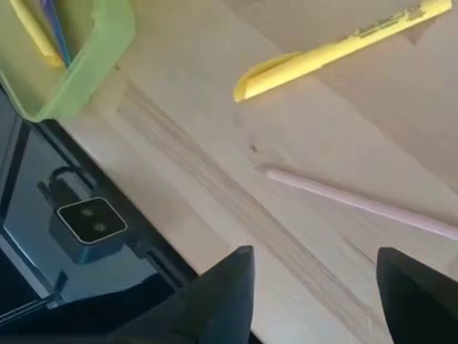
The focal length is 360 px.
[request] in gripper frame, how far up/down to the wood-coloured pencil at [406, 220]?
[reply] Down by 3.2 cm
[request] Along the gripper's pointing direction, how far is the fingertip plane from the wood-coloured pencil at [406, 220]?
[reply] ~9.9 cm
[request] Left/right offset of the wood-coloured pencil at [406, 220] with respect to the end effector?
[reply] Right by 6.3 cm
